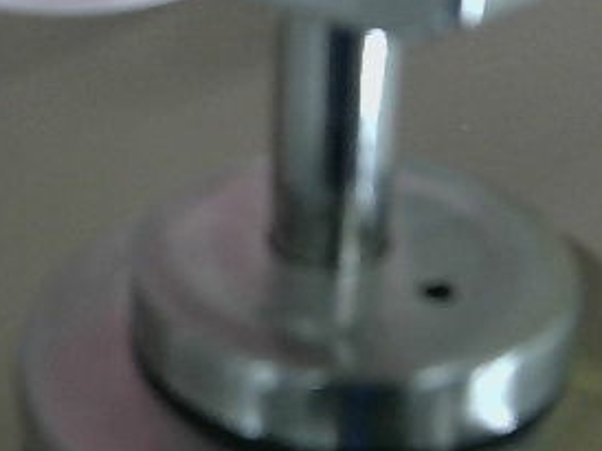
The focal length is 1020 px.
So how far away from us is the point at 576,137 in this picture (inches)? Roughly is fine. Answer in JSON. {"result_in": 14}
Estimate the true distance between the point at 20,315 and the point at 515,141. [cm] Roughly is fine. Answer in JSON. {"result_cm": 17}
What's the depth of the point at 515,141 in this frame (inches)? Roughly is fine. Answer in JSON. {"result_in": 13}
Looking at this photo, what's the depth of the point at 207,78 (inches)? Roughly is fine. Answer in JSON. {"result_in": 10}
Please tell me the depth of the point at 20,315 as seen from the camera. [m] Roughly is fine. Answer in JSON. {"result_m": 0.29}
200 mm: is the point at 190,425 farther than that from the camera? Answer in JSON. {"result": false}
